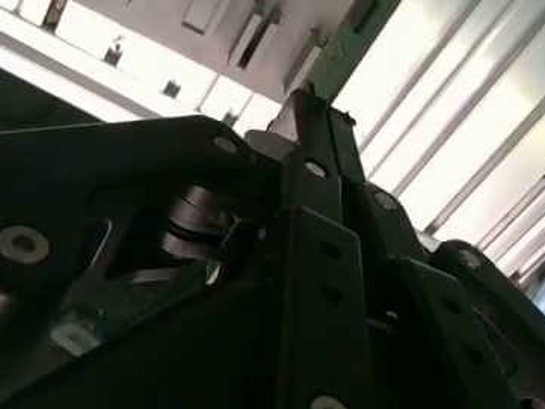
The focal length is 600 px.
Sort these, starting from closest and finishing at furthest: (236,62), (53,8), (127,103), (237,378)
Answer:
(237,378)
(236,62)
(53,8)
(127,103)

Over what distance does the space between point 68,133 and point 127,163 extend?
0.035ft

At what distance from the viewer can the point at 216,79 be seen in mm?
359

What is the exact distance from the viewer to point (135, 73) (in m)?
0.357

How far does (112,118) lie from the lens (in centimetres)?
37.4

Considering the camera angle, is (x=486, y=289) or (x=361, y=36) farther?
(x=361, y=36)

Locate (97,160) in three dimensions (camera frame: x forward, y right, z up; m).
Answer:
(0.095, -0.028, 0.007)

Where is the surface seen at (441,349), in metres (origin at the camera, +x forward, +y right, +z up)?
(0.086, 0.024, -0.020)

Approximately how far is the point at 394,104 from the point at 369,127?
0.021 metres

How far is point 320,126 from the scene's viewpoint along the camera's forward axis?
5.96 inches

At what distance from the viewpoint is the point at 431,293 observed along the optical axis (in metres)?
0.098

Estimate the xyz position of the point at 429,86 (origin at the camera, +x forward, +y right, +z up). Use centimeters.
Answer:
(35.8, 9.5, 7.1)

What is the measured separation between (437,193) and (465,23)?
0.116m

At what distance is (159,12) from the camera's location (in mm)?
327

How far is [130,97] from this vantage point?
0.366 metres

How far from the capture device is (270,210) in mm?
119

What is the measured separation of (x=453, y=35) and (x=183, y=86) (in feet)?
0.534

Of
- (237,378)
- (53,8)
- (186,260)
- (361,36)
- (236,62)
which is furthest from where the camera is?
(53,8)

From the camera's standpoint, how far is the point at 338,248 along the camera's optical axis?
0.324ft

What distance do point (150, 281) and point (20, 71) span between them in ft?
0.970

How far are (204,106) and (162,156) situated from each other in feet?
0.887

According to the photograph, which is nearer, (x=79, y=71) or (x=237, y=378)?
(x=237, y=378)

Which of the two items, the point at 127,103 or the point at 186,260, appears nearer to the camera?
the point at 186,260
